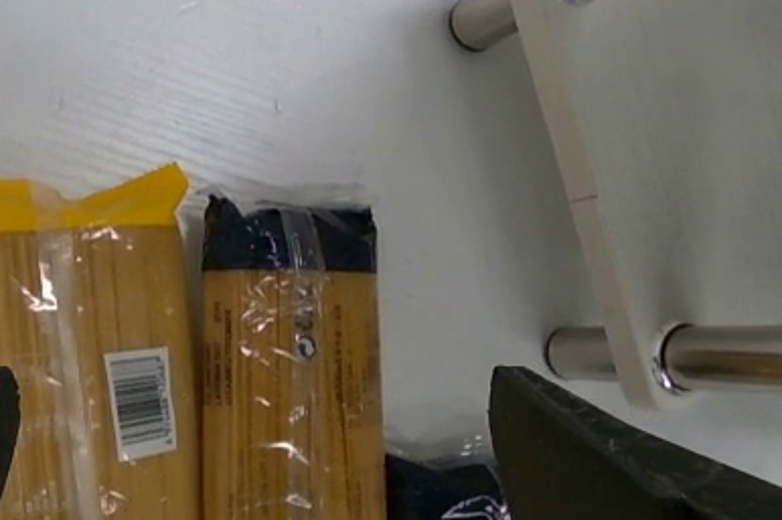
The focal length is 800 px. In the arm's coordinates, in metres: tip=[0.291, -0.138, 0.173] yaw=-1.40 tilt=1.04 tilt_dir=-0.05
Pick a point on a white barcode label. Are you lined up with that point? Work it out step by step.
White barcode label: pixel (140, 371)
Where the gripper would land if lowered straight down: (125, 385)
Offset right in the image ~ 0.006 m
Offset up in the image ~ 0.005 m
Image right, in the arm's axes = (cos(yaw), sin(yaw)) = (cos(-1.40), sin(-1.40)) = (0.170, -0.985)
Image up, in the arm's axes = (-sin(yaw), cos(yaw)) = (0.985, 0.170)
Move = offset right * image right + offset up * image up = 0.006 * (0.170, -0.985) + 0.005 * (0.985, 0.170) = (0.006, -0.005) m
Target = tip + move = (0.291, -0.138) + (0.006, -0.005) = (0.297, -0.143) m
Distance to move = sqrt(0.006**2 + (-0.005)**2) = 0.008 m
Lined up (within 0.02 m)? 0.008 < 0.02, so yes
